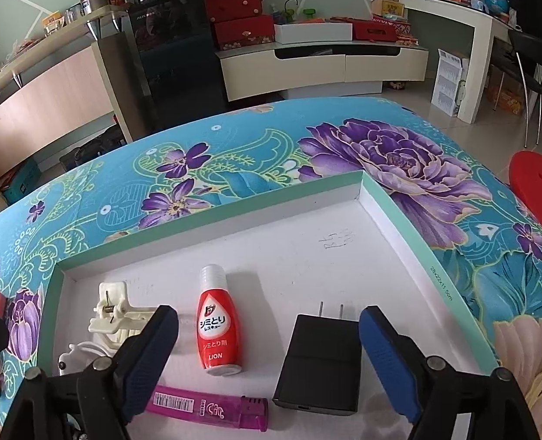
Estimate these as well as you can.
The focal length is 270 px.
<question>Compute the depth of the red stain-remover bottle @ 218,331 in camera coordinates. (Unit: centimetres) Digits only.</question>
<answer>14</answer>
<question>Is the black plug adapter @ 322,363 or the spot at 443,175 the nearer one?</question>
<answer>black plug adapter @ 322,363</answer>
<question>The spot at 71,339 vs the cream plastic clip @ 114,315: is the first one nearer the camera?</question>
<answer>no</answer>
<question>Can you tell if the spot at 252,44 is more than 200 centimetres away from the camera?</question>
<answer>no</answer>
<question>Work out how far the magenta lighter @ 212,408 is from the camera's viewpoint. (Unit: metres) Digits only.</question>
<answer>0.12</answer>
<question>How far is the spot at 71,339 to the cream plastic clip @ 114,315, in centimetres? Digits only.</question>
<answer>9</answer>
